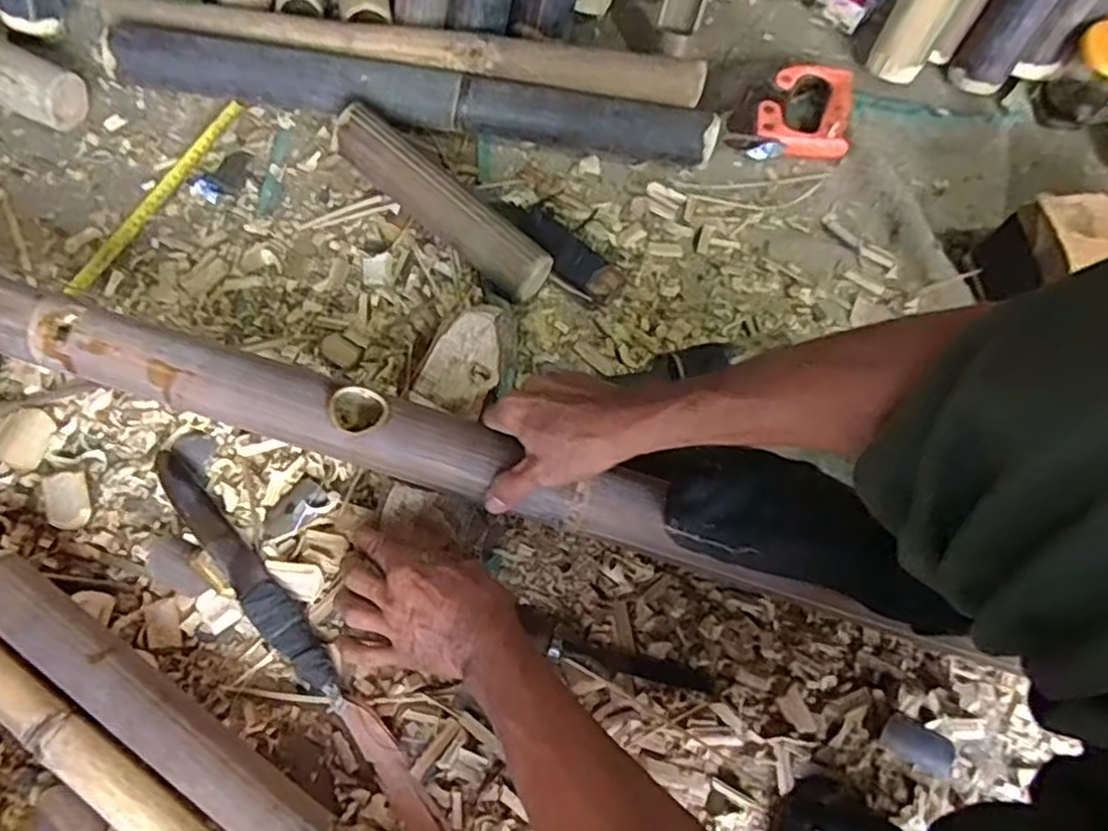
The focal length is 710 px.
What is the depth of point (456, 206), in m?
0.703
